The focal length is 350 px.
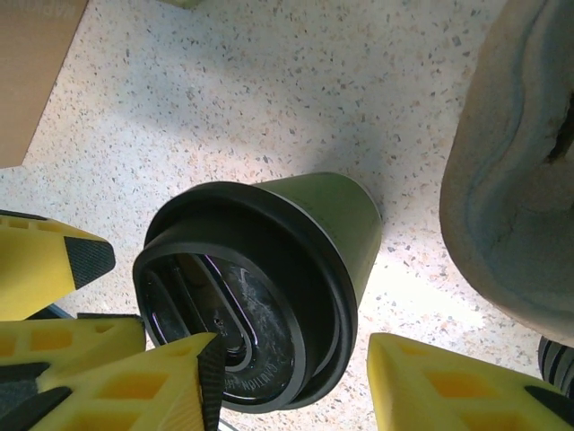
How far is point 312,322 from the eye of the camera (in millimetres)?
99

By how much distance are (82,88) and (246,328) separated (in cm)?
27.9

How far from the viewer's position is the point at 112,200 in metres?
0.313

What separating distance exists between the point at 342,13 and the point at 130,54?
0.534 feet

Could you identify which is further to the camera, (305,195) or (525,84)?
(305,195)

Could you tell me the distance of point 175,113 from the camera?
25.4cm

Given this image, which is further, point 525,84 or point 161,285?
point 161,285

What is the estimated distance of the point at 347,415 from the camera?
0.856 ft

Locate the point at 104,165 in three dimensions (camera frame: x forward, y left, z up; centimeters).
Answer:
(30.4, 16.0, 4.7)

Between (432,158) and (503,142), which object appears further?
(432,158)

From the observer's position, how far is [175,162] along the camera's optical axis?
0.875 ft

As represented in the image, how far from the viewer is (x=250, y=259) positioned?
94 mm

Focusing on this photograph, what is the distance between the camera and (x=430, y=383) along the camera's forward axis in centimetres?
6.4

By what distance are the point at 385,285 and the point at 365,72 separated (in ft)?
0.410

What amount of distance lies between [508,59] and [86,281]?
0.192m

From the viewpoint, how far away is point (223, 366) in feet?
0.306

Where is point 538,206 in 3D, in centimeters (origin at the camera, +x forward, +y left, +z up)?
(12.2, -8.8, 0.5)

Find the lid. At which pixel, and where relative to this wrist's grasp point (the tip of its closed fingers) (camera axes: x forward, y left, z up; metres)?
[247, 314], offset (0.015, 0.014, 0.005)
